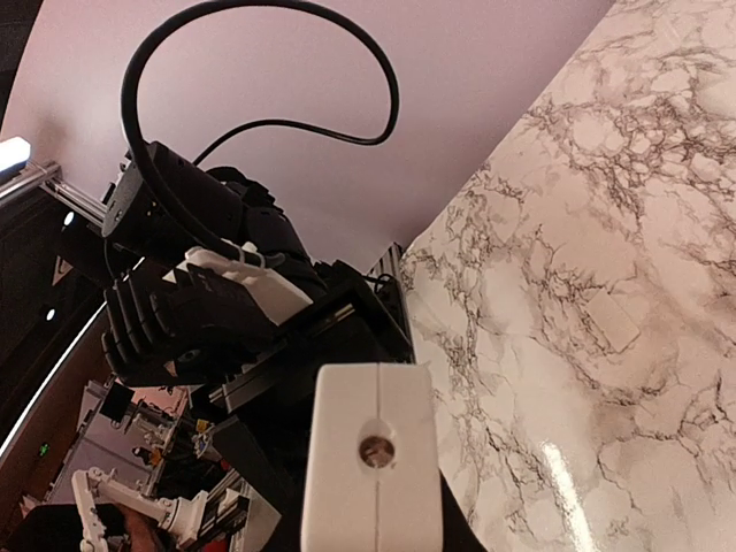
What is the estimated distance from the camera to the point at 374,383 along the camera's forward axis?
6.1 cm

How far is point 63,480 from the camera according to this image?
2.284 m

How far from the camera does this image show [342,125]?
653 millimetres

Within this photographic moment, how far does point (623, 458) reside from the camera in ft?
0.658

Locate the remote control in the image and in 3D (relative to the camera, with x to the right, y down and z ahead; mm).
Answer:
(373,459), at (2, 27, 54)

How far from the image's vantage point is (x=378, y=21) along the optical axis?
1.837 feet

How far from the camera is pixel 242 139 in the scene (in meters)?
0.665

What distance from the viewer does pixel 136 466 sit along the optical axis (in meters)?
2.862

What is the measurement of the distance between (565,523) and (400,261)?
1.767 ft

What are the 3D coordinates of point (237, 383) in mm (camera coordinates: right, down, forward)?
(-51, 46, 157)

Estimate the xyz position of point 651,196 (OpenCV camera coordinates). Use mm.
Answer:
(262, -69, 283)

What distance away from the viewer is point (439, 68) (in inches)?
23.50

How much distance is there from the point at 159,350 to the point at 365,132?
0.630m

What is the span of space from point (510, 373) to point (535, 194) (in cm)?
23.0

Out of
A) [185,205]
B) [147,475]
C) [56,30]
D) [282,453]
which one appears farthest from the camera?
[147,475]

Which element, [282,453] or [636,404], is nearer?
[282,453]

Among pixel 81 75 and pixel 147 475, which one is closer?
pixel 81 75

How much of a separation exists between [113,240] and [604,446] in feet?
1.053
